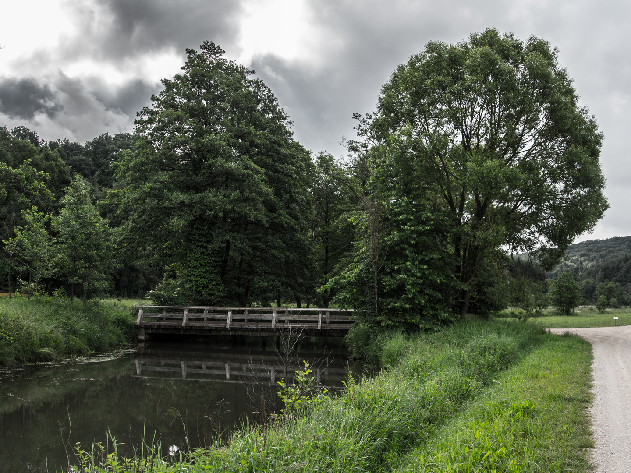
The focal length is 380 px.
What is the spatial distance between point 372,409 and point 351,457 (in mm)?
1412

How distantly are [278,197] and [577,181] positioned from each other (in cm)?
1609

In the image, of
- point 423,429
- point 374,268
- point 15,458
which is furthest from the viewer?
point 374,268

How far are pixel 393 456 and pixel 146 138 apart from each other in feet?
70.8

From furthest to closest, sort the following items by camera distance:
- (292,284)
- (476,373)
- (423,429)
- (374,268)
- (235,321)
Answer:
(292,284)
(235,321)
(374,268)
(476,373)
(423,429)

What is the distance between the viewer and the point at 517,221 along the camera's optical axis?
16284mm

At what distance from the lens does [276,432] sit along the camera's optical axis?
5.35 m

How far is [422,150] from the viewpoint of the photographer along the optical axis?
15724mm

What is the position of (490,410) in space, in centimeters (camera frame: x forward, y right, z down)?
(563, 272, 269)

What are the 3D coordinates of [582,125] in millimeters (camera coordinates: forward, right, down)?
(14935, 11262, -4675)

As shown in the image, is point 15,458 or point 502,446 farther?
point 15,458

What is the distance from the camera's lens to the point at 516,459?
159 inches

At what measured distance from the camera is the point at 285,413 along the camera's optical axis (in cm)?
596

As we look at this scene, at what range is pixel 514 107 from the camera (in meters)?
14.4

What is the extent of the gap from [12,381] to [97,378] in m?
2.20

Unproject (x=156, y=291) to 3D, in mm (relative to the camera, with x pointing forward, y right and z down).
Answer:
(22008, -8603, 3037)

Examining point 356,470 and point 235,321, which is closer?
point 356,470

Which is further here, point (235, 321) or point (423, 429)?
point (235, 321)

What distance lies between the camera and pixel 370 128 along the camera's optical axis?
20013mm

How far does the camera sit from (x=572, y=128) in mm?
14464

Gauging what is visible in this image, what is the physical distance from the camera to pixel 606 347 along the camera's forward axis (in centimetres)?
1203

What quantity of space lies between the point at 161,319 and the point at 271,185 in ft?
32.0

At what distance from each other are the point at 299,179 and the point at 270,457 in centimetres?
2206
